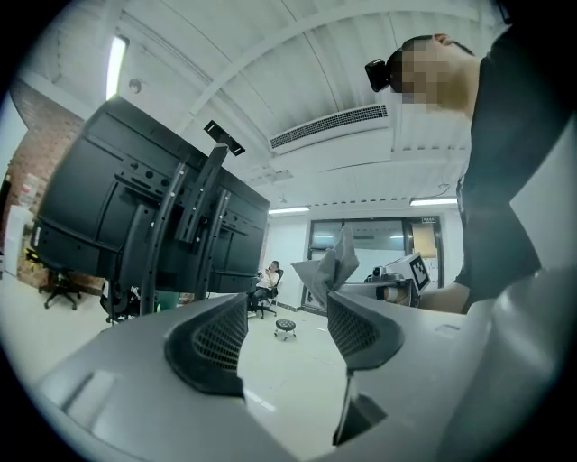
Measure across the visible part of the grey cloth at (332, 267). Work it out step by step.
True span ≈ 8.1 cm
Opposite edges: (306, 286), (354, 252)
Span in the image = √((354 − 306)² + (286 − 252)²) = 59 px
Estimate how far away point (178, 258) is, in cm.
48.1
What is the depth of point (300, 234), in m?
4.12
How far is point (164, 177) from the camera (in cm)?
40.1
